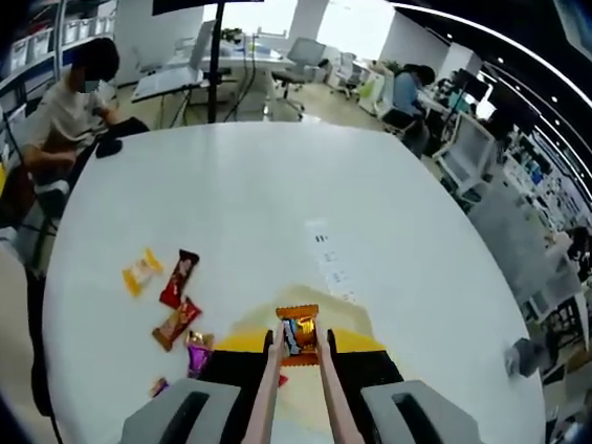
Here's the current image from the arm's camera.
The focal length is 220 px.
- Distance of the point at column 433, row 198 from the lens in centimeters? Answer in a sentence.
- The depth of the point at column 433, row 198 is 62.8 centimetres.
- Give me the range from the camera to the orange-edged wrapped candy at column 298, row 336. Answer in centimeters. Answer in a sentence.
- From where the picture was taken, the orange-edged wrapped candy at column 298, row 336 is about 12.0 centimetres away.
- Does the camera see the point at column 326, row 218 at a greater distance than the red wrapper at column 179, row 278? (yes/no)
- Yes
- Does the camera see the point at column 169, row 265 from a shorter distance than the point at column 436, row 135? (yes/no)
- Yes
